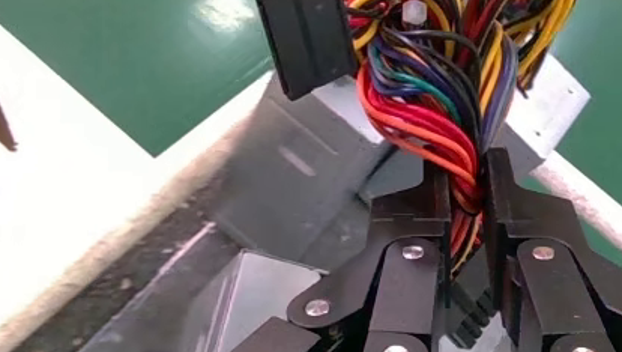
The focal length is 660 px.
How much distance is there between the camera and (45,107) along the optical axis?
2.183 feet

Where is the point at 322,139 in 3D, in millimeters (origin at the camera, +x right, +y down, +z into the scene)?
(7, -19, 344)

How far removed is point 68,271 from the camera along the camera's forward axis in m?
0.342

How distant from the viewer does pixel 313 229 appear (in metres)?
0.393

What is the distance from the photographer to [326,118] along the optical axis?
33.4 centimetres

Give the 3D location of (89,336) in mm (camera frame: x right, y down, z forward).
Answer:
(-120, 88, 390)

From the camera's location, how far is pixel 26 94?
2.185ft

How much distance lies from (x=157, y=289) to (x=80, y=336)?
4.8 centimetres

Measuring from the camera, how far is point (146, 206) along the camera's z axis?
358 mm

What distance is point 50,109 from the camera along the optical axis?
0.667m

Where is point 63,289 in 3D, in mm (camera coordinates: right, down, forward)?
(-118, 55, 346)

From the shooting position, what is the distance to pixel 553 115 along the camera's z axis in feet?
1.270

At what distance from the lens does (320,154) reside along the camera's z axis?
1.151ft
